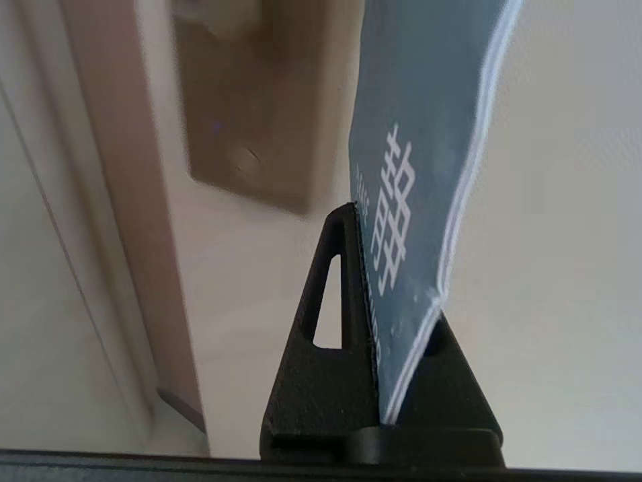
The spot at pixel (50,113) lies at roughly 52.4 centimeters from the camera.
Measured from the camera, the closer of the spot at pixel (277,152) and the spot at pixel (531,175) is the spot at pixel (531,175).
The spot at pixel (9,427) has a depth from the camera of 64.0 centimeters.
A string stretched from the spot at pixel (277,152) to the spot at pixel (50,113) would measure 46.4 centimeters.
The camera's distance to the spot at pixel (534,404) comes out to 22.2 centimeters.
The z-distance from the camera to the spot at pixel (549,367) is 20.3 centimeters.
The distance separating the spot at pixel (549,367) and the spot at pixel (9,427) is roughly 75.2 centimeters.
The z-distance from the camera to the spot at pixel (540,429) is 23.1 centimeters.
